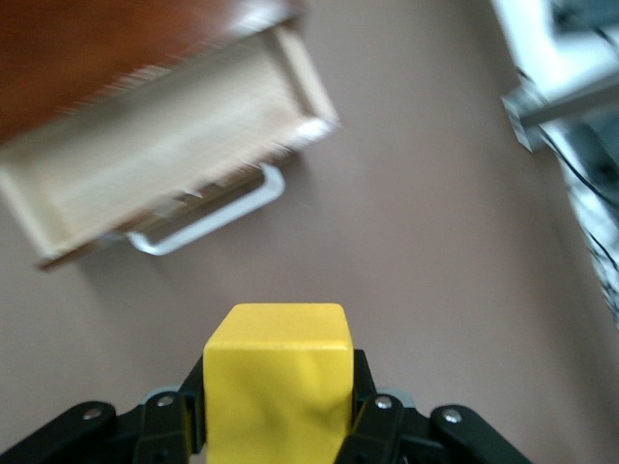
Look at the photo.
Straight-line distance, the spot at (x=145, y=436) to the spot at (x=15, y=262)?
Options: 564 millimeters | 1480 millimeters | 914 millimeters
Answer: 564 millimeters
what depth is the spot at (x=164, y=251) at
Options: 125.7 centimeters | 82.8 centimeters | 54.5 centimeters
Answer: 54.5 centimeters
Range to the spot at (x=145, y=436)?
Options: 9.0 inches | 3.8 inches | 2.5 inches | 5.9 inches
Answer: 3.8 inches
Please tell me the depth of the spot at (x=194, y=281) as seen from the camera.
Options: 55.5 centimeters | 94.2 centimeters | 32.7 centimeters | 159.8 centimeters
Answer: 55.5 centimeters
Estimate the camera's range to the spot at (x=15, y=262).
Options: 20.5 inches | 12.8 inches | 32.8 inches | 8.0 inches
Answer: 20.5 inches
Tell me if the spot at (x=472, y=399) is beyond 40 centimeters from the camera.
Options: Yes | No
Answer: Yes
